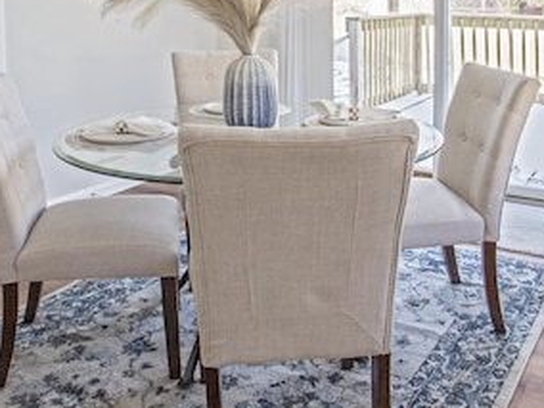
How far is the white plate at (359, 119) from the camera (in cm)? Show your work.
Edges: (314, 122), (398, 112)
Real size ≈ 30.4 cm
Size in pixels = √((398 − 314)² + (122 − 112)²) = 85 px
Focal length ≈ 800 px
Distance from the camera = focal length × real size / size in pixels = 800 × 30.4 / 85 = 286.1 cm
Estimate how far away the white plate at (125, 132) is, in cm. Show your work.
Edges: (76, 135), (175, 126)
Real size ≈ 34.8 cm
Size in pixels = √((175 − 76)² + (135 − 126)²) = 99 px
Distance from the camera = focal length × real size / size in pixels = 800 × 34.8 / 99 = 281.2 cm
